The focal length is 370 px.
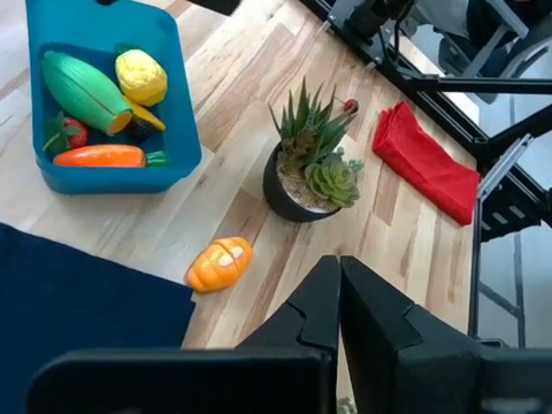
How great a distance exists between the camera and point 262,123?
49.5 centimetres

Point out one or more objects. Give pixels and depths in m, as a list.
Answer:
- yellow lemon (140, 76): 0.375 m

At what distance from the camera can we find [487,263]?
7.273 ft

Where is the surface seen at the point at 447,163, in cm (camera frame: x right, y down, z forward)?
(31.9, -8.0, 66.4)

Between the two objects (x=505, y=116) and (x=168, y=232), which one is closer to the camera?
(x=168, y=232)

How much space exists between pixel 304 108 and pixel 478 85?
1.427ft

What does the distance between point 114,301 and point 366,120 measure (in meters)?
0.464

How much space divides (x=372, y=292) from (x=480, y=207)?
710 millimetres

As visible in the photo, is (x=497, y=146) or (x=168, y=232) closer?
(x=168, y=232)

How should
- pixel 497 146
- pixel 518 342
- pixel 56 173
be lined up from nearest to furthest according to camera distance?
pixel 56 173
pixel 497 146
pixel 518 342

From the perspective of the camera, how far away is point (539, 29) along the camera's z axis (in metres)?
1.628

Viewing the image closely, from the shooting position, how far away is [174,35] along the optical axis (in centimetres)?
39.5

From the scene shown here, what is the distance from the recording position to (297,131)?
1.301 feet

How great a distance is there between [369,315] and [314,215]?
34.0 cm

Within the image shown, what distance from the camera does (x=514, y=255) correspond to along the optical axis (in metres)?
2.430

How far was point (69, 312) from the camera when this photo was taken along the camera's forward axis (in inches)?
11.98

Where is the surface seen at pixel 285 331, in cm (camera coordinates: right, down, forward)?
(0.2, 2.1, 6.3)

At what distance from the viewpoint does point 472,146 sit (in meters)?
0.741
